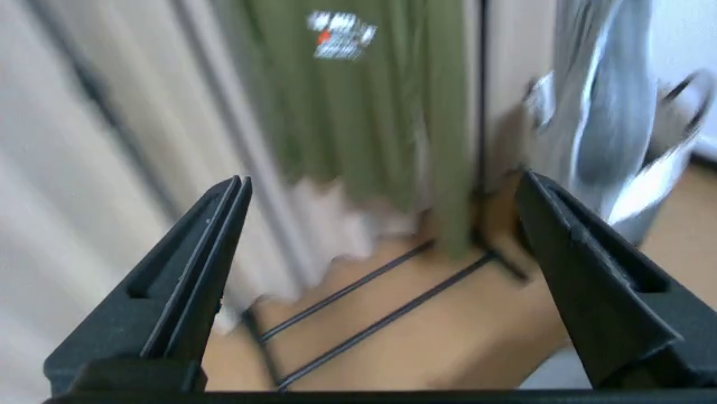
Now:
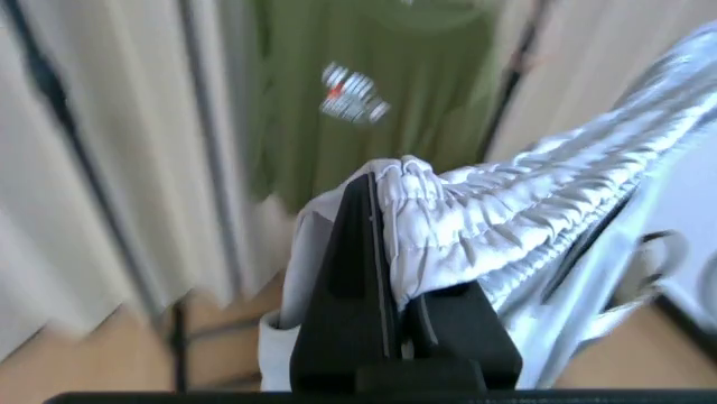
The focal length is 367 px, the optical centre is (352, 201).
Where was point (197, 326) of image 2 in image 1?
[274, 323]
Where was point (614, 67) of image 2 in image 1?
out of view
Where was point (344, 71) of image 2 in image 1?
[327, 13]
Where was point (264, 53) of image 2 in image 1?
[255, 36]
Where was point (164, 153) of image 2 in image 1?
[195, 161]
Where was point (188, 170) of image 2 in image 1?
[220, 170]
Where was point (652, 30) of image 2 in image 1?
out of view
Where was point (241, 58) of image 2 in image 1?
[236, 49]
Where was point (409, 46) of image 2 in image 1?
out of view
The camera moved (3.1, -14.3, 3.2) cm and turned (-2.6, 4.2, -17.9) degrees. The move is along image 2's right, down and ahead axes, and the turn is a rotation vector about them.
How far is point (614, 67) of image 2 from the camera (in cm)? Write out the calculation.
In image 1: out of view, so can't triangulate
Estimated depth ≈ 97.6 cm
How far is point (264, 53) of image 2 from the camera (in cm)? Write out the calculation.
In image 1: (255, 36)
Lens distortion: small
Without the rotation = (255, 36) rotated by (2.6, -4.2, 17.9) degrees = (284, -15)
Parallax in y = -15 − 53 = -68 px
Pixels from centre = -15 − 201 = -216 px
Depth = (focal length × move down − pixels from centre × move ahead) / parallax = (367 × (-14.3) − (-216) × 3.2) / (-68) = (-5248.1 − (-691.2)) / (-68) = -4556.9 / (-68) = 67.0 cm
